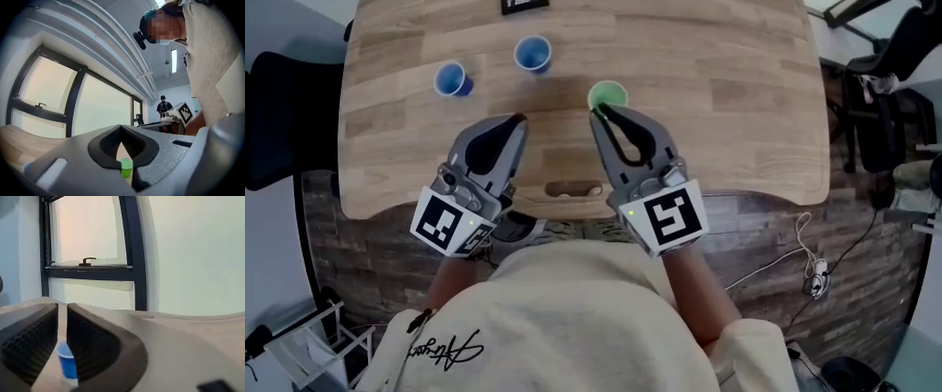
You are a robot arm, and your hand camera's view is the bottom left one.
**How much is the distance from the blue cup near column 66, row 362 to the surface at column 0, row 200, in cm? Number only.**
179.7

**the depth at the blue cup near column 66, row 362, in cm? Number only.**
30.1

**Calculate the distance from the surface at column 158, row 263 to the surface at column 122, row 293. In cm, please. Number only.**
32.9

**What's the camera depth reading for the surface at column 95, row 251, in cm? Number only.**
107.7

**Is the surface at column 158, row 263 at less than 200 centimeters from the camera? True or false?**
True.

**From where the camera is, is the surface at column 56, row 211 the more distant one compared to the surface at column 161, row 199? True or false?**
True.

**Less than 200 centimeters between the lens and the surface at column 21, row 260? True or false?**
True.

**What's the camera's distance to the surface at column 122, row 293, in cm? Number only.**
108.1

